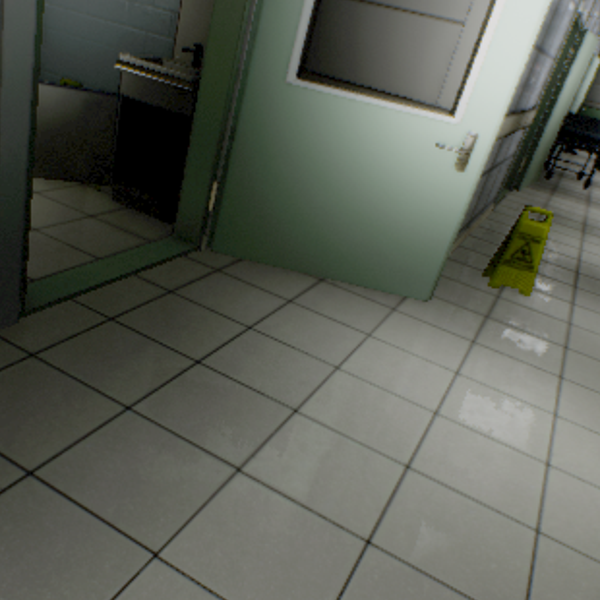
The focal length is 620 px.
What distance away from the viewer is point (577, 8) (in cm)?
661

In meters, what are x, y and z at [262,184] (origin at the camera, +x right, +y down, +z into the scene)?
(-0.24, -0.68, 3.77)

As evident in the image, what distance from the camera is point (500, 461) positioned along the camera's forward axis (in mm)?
2680

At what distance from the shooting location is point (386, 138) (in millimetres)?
3681

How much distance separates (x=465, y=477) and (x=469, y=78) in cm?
218

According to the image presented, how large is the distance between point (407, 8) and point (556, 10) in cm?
201

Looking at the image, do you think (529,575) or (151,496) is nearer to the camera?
(151,496)

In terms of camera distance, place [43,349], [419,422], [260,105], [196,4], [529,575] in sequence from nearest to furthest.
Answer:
[529,575] → [43,349] → [419,422] → [260,105] → [196,4]

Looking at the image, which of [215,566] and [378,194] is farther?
[378,194]

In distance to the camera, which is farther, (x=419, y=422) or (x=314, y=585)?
(x=419, y=422)

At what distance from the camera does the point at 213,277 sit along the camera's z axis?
3646 millimetres

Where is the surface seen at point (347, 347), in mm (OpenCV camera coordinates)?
(234, 255, 3277)

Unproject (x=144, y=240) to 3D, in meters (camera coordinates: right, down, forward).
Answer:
(-1.00, -0.37, 3.89)

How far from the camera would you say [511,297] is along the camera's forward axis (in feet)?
15.5

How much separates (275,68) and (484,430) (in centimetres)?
220

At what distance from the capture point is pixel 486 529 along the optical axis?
2.25m

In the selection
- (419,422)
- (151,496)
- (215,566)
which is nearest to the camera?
(215,566)

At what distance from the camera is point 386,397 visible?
2909 mm

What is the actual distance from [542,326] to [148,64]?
10.2 feet

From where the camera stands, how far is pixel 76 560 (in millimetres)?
1627

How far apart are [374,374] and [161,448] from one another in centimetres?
127

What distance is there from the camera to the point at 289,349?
3085 mm

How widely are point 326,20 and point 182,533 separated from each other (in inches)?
135
